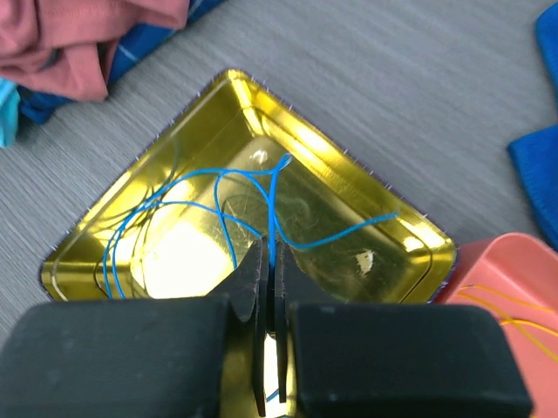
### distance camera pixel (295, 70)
~25.3 centimeters

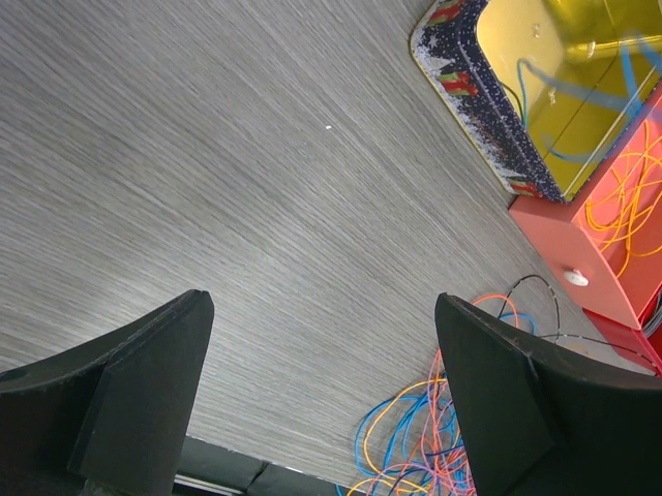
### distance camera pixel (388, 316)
~32.3 centimeters

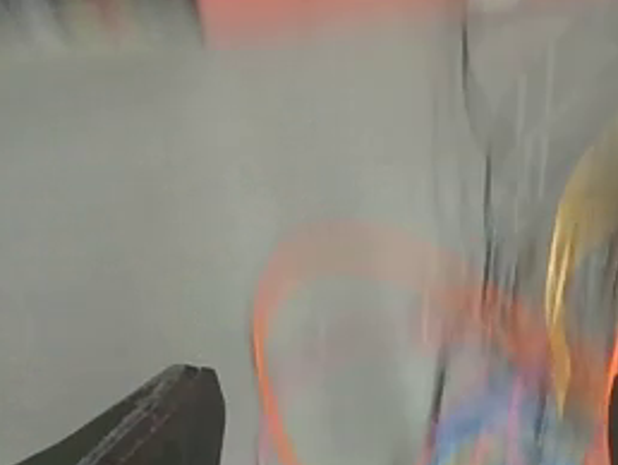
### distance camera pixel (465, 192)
~32.5 centimeters

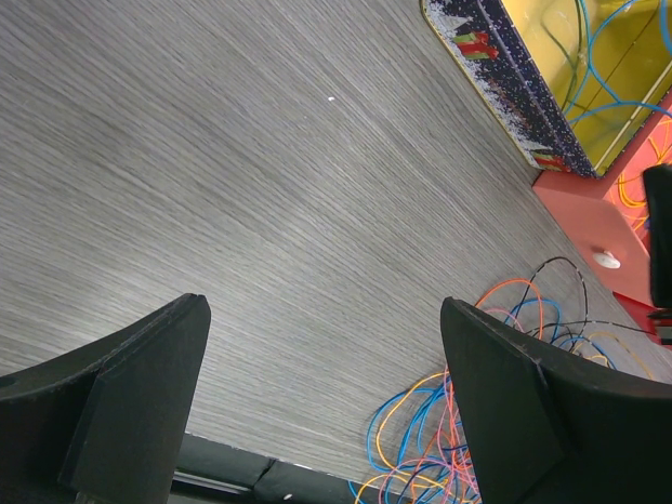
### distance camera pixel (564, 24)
~29.8 centimeters

